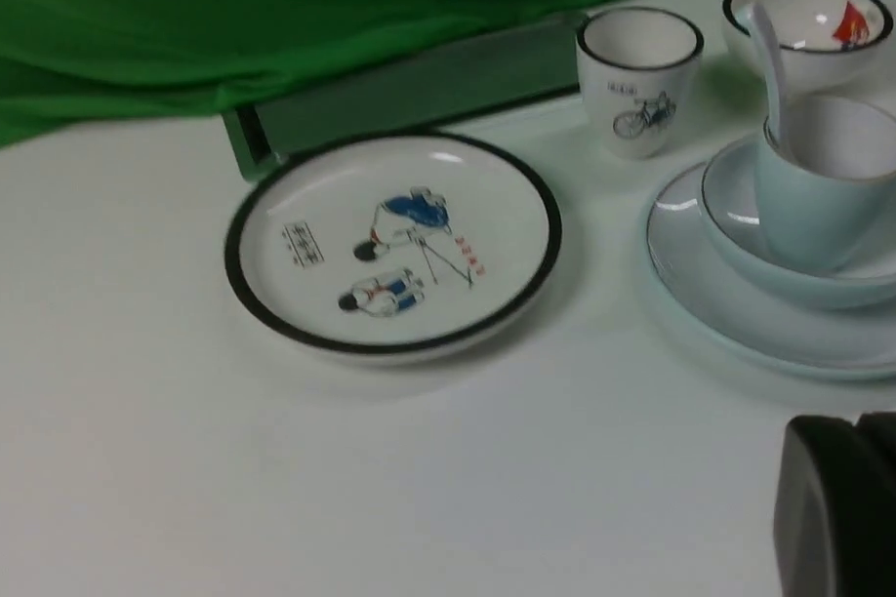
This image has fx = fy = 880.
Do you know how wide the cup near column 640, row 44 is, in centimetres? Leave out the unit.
6.7
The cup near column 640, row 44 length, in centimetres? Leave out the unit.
9.5
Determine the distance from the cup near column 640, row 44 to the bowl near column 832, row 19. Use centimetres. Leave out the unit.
16.7
